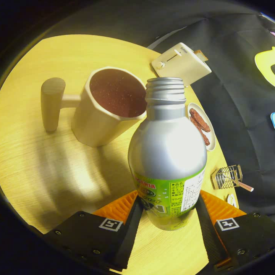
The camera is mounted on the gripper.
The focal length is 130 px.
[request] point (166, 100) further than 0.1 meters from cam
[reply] No.
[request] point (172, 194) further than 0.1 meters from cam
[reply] No.
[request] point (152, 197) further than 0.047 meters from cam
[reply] Yes.
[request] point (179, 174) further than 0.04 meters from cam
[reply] Yes.
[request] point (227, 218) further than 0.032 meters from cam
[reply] Yes.
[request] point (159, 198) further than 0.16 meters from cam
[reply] No.
